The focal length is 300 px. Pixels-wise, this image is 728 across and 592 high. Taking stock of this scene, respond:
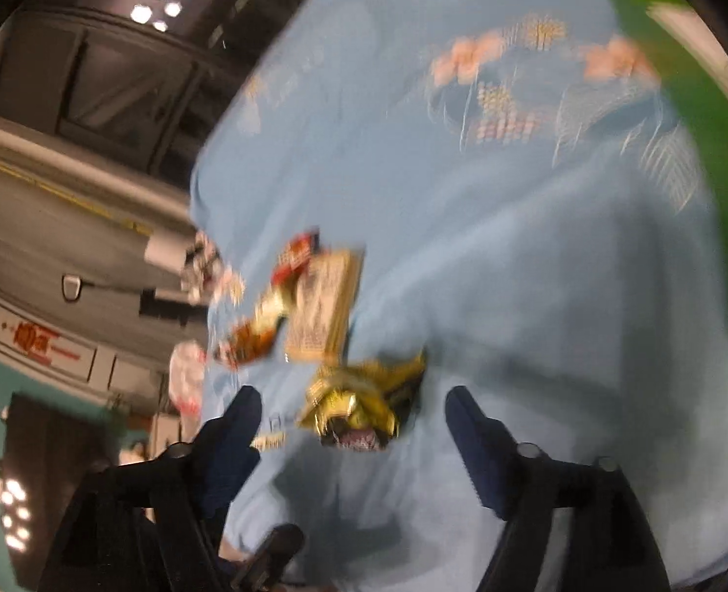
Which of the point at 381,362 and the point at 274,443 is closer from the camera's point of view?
the point at 381,362

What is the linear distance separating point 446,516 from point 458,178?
8.92 inches

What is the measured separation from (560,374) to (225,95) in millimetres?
1379

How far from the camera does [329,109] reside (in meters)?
0.47

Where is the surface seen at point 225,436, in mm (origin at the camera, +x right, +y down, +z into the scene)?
(-42, 42, 78)

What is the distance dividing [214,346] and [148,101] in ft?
3.87

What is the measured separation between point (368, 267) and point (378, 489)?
0.579 feet

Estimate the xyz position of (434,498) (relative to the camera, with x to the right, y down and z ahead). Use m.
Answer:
(0.040, 0.110, 0.135)

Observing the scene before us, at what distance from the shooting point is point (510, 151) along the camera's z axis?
0.18m

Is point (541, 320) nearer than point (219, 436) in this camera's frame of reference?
No

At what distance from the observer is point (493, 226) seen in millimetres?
173

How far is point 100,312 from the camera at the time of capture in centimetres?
149.1

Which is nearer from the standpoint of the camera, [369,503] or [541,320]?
[541,320]

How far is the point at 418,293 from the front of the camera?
204 mm

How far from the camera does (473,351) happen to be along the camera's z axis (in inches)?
6.16

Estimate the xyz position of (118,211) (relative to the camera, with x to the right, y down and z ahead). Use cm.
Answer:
(-112.9, -40.7, 101.4)

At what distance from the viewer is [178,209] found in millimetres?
1222

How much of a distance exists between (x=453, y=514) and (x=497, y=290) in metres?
0.12

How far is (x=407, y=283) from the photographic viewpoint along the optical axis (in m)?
0.22

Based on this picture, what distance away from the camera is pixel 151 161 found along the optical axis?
3.514 feet

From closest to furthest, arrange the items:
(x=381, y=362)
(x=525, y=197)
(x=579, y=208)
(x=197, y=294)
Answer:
1. (x=579, y=208)
2. (x=525, y=197)
3. (x=381, y=362)
4. (x=197, y=294)

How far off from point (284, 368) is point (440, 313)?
0.20 metres

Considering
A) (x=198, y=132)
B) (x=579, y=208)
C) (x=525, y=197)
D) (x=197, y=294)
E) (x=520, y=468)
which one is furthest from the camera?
(x=198, y=132)
